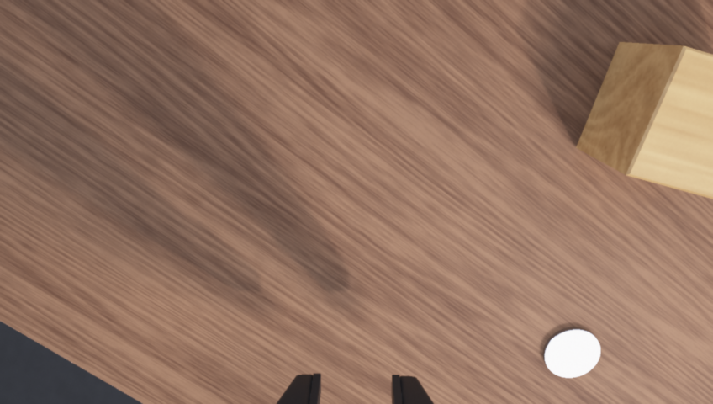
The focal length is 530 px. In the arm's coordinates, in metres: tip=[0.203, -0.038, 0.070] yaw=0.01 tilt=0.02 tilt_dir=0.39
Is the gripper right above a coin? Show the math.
Coin: at (571, 352)
Spot straight below the gripper: (355, 338)
Offset right in the image ≈ 0.076 m
Offset up in the image ≈ -0.003 m
Image right, in the arm's axes = (cos(yaw), sin(yaw)) = (cos(0.01), sin(0.01)) = (1.000, 0.010)
Image up, in the arm's axes = (-sin(yaw), cos(yaw)) = (-0.010, 1.000)
Move = offset right * image right + offset up * image up = 0.076 * (1.000, 0.010) + (-0.003) * (-0.010, 1.000) = (0.076, -0.002) m
Goal = tip + move = (0.203, -0.038) + (0.076, -0.002) = (0.279, -0.040) m
Length of the move = sqrt(0.076^2 + (-0.002)^2) = 0.076 m
Lined up (within 0.02 m)? 0.076 >= 0.02, so no
